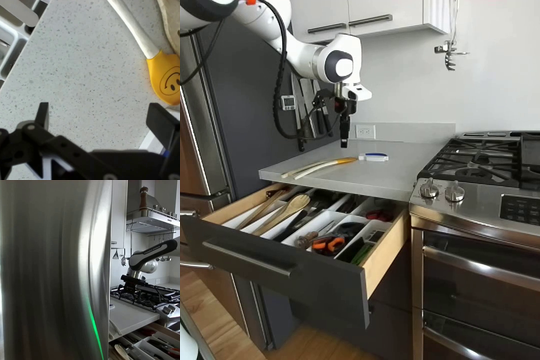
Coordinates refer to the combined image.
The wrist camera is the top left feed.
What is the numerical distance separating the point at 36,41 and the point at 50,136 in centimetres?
17.7

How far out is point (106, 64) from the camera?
285 millimetres

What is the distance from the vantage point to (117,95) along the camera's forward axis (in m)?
0.304

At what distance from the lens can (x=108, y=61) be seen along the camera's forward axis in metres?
0.285

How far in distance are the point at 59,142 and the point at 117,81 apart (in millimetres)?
218

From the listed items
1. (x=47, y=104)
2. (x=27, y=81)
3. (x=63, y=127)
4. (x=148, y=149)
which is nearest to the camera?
(x=47, y=104)

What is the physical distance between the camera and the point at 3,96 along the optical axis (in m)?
0.242

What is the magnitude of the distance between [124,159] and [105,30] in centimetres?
21.7

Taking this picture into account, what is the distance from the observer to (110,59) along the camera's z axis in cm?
28.6

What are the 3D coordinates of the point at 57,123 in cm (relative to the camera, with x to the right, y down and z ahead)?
(-5.0, 5.1, 27.8)

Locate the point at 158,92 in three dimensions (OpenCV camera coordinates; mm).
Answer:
(109, 5, 318)

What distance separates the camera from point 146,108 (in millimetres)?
329

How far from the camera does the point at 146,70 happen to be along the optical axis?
0.311 meters

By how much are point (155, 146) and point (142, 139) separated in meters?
0.026

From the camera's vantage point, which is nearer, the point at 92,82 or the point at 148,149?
the point at 92,82

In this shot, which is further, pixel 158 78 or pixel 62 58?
pixel 158 78

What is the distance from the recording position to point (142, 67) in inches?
12.11
